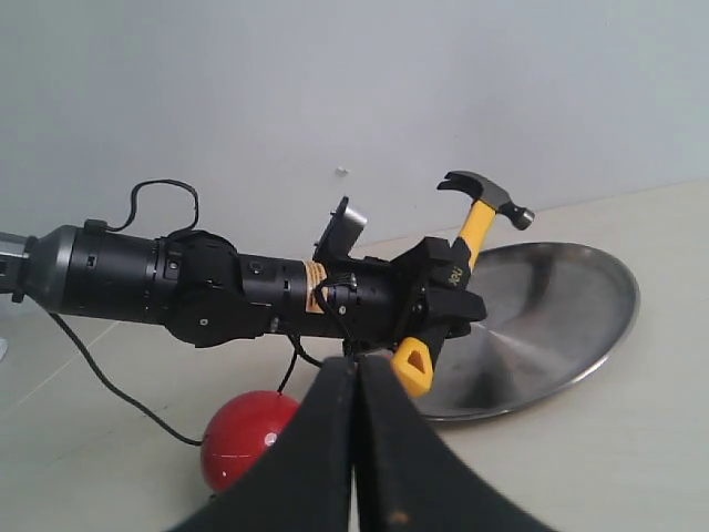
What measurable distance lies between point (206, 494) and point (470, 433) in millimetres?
235

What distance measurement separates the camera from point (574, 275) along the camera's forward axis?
52.8 cm

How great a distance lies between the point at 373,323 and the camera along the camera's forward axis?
1.297ft

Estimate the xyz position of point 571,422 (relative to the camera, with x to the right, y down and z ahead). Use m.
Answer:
(0.152, 0.123, 0.384)

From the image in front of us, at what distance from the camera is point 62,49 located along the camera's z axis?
83.1 centimetres

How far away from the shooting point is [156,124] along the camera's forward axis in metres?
0.849

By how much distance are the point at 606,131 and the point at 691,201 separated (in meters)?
0.119

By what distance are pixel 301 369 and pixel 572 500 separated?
32.2 centimetres

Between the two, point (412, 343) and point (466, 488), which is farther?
point (412, 343)

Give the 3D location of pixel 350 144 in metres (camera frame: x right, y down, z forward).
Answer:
(-0.004, -0.141, 0.757)

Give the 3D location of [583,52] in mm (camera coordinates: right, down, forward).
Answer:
(247, -208, 593)

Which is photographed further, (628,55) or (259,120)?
(259,120)

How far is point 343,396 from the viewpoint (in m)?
0.097

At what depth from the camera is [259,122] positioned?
787 mm

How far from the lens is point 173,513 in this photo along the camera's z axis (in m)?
0.474

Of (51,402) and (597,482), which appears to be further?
(51,402)

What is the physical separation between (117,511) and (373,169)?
0.501 m

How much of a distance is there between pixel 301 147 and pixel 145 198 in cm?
33.1

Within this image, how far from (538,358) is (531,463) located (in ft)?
0.343

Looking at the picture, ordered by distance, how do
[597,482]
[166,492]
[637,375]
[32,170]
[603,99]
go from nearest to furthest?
1. [597,482]
2. [637,375]
3. [166,492]
4. [603,99]
5. [32,170]

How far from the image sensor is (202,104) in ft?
2.632

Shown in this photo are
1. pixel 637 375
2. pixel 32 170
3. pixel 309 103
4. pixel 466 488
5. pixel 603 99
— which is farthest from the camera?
pixel 32 170

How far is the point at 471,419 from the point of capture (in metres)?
0.422
